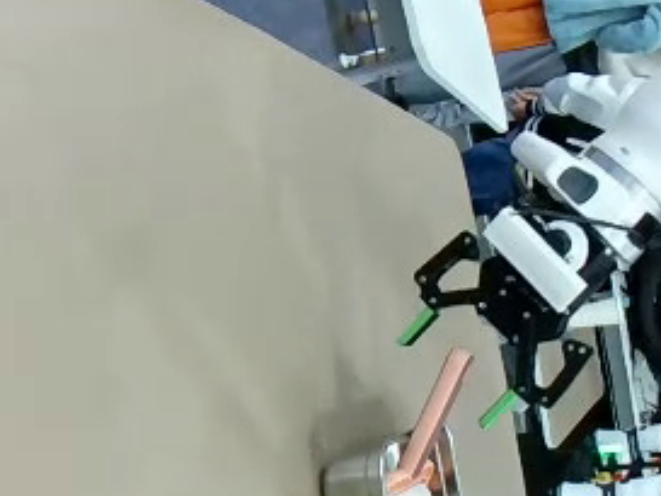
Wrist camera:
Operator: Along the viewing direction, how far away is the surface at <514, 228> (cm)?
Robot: 58.2 centimeters or so.
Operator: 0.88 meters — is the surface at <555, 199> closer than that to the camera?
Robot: Yes
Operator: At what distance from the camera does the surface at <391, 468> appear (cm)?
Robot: The surface at <391, 468> sits about 64.3 centimeters away.
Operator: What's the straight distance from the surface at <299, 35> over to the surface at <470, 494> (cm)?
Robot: Around 254.9 centimeters.
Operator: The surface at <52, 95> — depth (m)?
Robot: 0.459 meters from the camera.
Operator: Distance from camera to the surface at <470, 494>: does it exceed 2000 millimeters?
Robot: No
